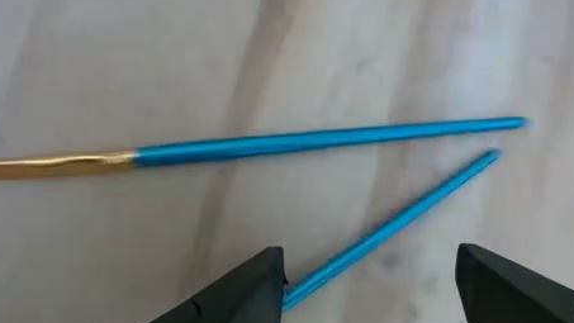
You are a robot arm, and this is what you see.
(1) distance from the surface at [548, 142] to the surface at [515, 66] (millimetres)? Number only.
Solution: 33
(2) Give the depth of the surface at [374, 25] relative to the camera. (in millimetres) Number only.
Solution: 129
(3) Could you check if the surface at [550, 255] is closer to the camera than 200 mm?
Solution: yes
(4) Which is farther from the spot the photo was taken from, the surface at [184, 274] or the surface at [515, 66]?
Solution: surface at [515, 66]
